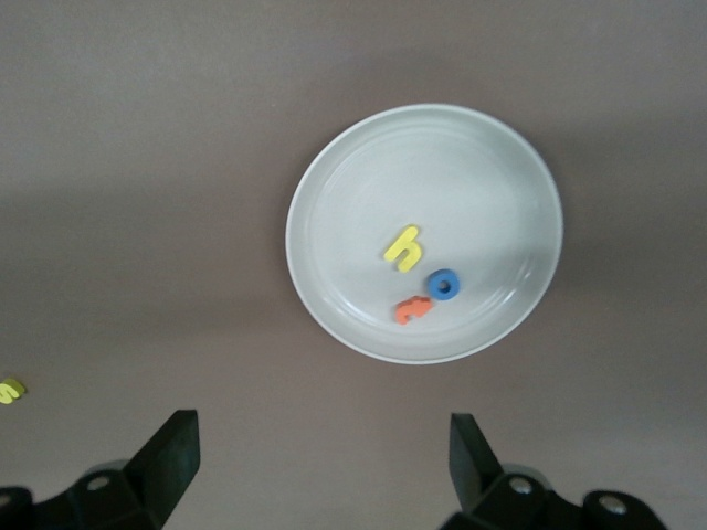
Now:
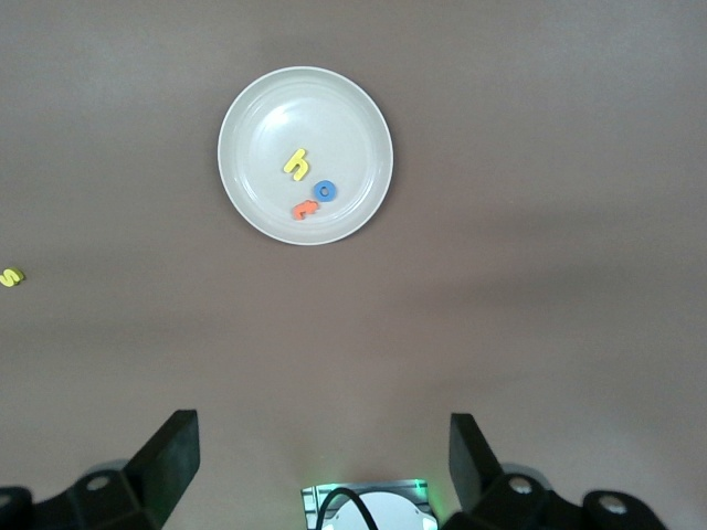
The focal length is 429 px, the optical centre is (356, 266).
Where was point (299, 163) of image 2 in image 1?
[409, 248]
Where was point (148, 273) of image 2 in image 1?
[188, 386]
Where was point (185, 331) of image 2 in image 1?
[239, 455]
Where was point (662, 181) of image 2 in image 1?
out of view
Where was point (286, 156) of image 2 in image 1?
[388, 235]
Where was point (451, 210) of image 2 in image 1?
[632, 306]
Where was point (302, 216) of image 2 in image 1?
[405, 320]
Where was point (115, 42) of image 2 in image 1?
[124, 71]
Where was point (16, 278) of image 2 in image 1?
[14, 394]
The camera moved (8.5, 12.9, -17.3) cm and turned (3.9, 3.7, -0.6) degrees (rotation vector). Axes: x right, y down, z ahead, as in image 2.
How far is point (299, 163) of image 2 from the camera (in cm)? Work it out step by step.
In image 1: (409, 248)
Lens distortion: small
Without the rotation = (409, 248) rotated by (-3.9, -3.7, 0.6) degrees = (381, 278)
Parallax in y = 278 - 163 = 115 px
Pixels from centre = 278 - 266 = 12 px
Depth = (focal length * move down - pixels from centre * move ahead) / parallax = (429 * 12.9 - 12 * (-17.3)) / 115 = (5534.1 - (-207.6)) / 115 = 5741.7 / 115 = 49.9 cm
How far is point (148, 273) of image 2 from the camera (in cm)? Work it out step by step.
In image 1: (188, 386)
Lens distortion: small
Without the rotation = (188, 386) rotated by (-3.9, -3.7, 0.6) degrees = (150, 420)
Parallax in y = 420 - 273 = 147 px
Pixels from centre = 420 - 266 = 154 px
Depth = (focal length * move down - pixels from centre * move ahead) / parallax = (429 * 12.9 - 154 * (-17.3)) / 147 = (5534.1 - (-2664.2)) / 147 = 8198.3 / 147 = 55.8 cm
